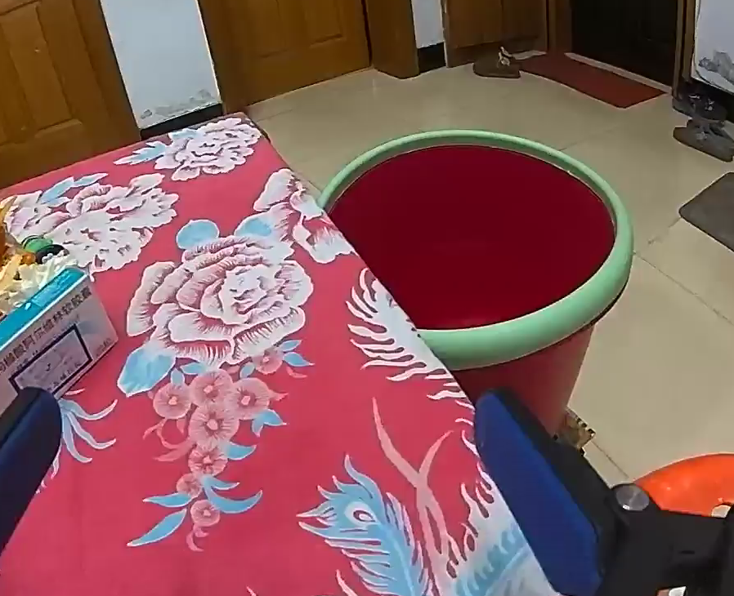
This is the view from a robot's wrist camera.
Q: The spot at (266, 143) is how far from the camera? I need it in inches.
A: 17.7 inches
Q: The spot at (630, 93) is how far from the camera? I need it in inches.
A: 78.1 inches
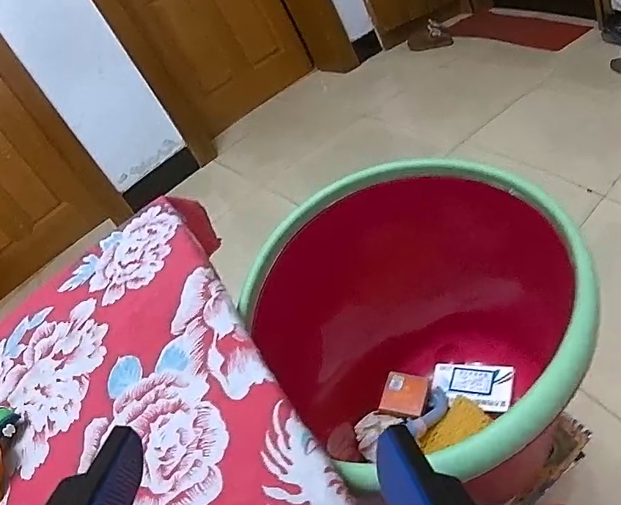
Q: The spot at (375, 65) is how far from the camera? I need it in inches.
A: 83.1 inches
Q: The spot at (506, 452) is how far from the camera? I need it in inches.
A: 6.9 inches
